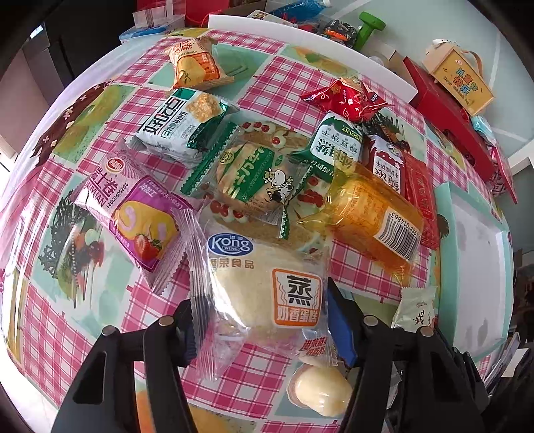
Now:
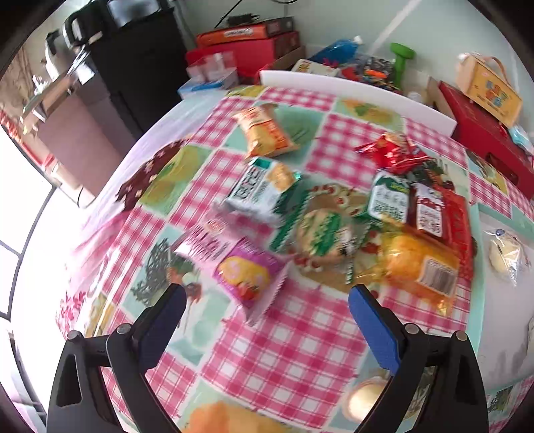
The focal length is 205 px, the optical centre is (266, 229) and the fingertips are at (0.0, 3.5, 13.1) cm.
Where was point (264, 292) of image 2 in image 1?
[170, 248]
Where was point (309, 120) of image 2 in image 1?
[251, 60]
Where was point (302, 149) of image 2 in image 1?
[236, 85]
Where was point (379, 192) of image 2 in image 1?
[325, 132]
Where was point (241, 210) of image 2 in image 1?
[151, 147]
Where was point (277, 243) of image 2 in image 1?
[190, 185]
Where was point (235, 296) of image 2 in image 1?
[133, 255]
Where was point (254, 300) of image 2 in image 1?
[158, 260]
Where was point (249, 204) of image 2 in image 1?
[160, 138]
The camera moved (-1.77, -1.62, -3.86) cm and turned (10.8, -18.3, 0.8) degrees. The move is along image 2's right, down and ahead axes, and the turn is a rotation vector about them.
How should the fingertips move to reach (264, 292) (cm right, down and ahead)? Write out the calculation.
Match in image 1: (170, 248)
Lens distortion: too large to triangulate
Depth: about 15.6 cm
Right of the camera: about -0.1 cm
Down from the camera: about 5.0 cm
Offset = (right, down, depth) - fingertips = (-0.1, 5.0, 15.6) - (0.0, 3.5, 13.1) = (-0.1, 1.5, 2.5) cm
Is that point where the fingertips would close? no
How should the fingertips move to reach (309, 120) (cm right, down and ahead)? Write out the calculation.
Match in image 1: (251, 60)
Lens distortion: too large to triangulate
Depth: about 26.6 cm
Right of the camera: about 6.4 cm
Down from the camera: about -15.9 cm
Offset = (right, down, depth) - fingertips = (6.4, -15.9, 26.6) - (0.0, 3.5, 13.1) = (6.4, -19.4, 13.5) cm
Is that point where the fingertips would close? no
